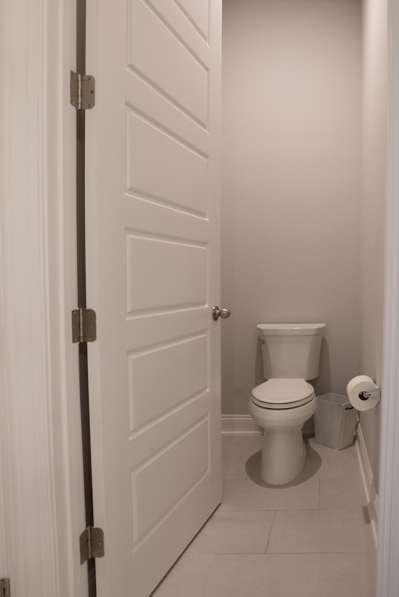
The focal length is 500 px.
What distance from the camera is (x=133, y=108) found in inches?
61.6

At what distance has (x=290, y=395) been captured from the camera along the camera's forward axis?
2.59 metres

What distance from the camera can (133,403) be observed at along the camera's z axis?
5.22 ft

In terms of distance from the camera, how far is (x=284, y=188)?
322 cm

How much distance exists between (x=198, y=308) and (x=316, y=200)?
1.52 metres

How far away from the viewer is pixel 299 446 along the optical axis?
2.69m

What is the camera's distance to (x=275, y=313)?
129 inches

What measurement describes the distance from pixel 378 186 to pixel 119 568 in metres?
1.85

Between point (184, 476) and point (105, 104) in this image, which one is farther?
point (184, 476)

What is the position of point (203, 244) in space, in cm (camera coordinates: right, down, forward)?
(2, -23, 213)

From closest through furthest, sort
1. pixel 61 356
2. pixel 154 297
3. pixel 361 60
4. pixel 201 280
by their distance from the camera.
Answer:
1. pixel 61 356
2. pixel 154 297
3. pixel 201 280
4. pixel 361 60

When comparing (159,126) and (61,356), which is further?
(159,126)

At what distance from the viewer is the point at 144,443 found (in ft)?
5.42

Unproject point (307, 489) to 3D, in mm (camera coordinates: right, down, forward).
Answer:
(543, 957, 2514)

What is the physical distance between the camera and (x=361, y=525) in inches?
83.8

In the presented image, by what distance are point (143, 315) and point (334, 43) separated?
247 cm

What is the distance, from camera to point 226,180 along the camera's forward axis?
3.25 metres

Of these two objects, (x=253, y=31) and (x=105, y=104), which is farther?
(x=253, y=31)

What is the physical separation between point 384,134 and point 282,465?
1.66 m

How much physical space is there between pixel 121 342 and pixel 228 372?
6.26 feet

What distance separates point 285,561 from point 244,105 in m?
2.59

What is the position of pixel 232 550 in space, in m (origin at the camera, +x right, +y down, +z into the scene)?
(0.13, 1.00, 2.00)

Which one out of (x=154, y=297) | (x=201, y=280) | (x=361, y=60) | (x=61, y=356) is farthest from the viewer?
(x=361, y=60)
